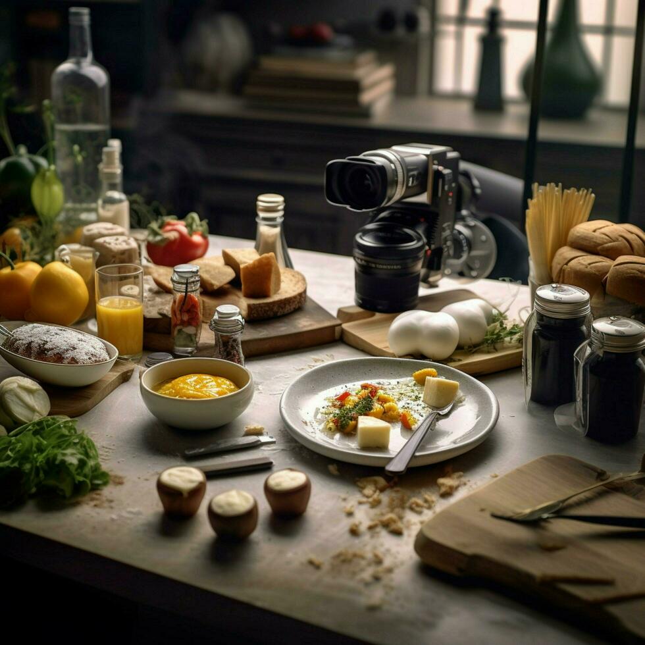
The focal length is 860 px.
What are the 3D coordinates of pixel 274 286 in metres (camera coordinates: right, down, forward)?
(-0.09, -0.06, 1.54)

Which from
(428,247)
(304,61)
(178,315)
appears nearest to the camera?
(178,315)

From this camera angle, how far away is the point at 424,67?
368 cm

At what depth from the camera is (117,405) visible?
4.10 ft

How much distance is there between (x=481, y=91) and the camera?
3445 mm

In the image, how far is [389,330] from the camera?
4.66 ft

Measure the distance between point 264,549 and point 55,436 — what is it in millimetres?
319

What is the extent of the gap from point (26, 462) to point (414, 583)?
0.47 meters

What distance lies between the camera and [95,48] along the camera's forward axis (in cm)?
336

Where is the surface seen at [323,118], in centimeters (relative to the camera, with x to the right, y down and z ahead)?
(0, -76, 320)

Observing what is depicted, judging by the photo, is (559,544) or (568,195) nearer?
(559,544)

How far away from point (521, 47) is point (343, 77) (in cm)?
93

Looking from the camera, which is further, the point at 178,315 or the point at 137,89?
the point at 137,89

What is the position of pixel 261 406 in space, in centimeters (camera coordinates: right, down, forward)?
(-9, 12, 126)

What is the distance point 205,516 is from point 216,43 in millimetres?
2930

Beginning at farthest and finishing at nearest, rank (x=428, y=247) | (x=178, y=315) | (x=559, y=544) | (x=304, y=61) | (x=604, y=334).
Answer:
(x=304, y=61)
(x=428, y=247)
(x=178, y=315)
(x=604, y=334)
(x=559, y=544)

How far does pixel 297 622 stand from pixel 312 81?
2.64 meters

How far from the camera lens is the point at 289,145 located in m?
3.25

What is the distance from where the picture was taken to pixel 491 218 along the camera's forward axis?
2113 millimetres

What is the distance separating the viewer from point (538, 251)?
1.40 metres

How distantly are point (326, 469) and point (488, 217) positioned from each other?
1188 mm

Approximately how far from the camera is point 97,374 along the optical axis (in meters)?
1.24

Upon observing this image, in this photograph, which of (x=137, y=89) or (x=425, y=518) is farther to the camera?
(x=137, y=89)
